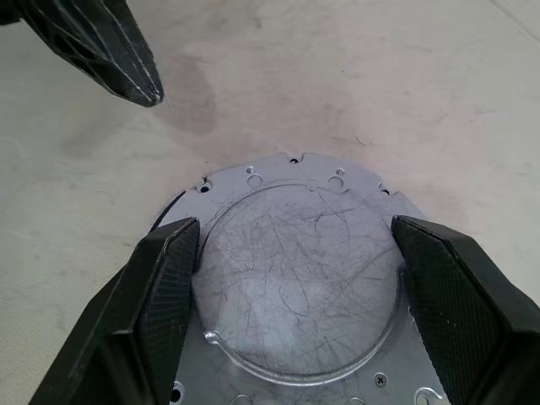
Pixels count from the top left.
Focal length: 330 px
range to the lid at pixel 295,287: 3.6 inches
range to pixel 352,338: 3.3 inches
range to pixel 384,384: 3.2 inches
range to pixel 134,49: 4.3 inches
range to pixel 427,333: 3.2 inches
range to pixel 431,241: 3.2 inches
